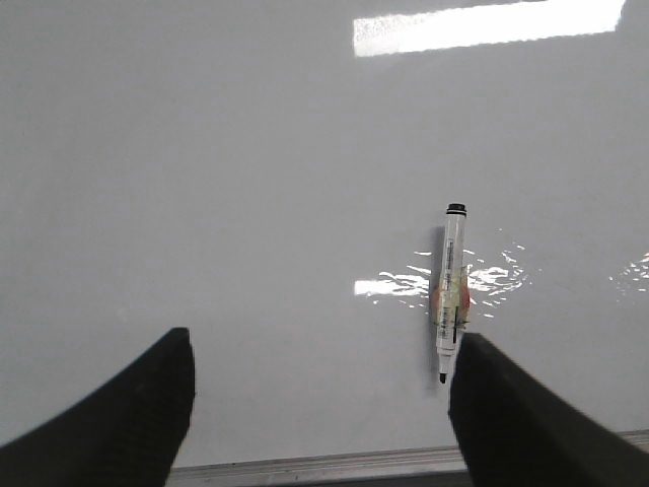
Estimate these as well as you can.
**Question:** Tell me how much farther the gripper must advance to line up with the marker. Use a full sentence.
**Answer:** In the pointing direction, the distance still to close between the jaws and the marker is 23.2 centimeters.

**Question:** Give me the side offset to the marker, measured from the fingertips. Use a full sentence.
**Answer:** The arm's lateral step to align the jaws with the marker is 9.8 centimeters to the right.

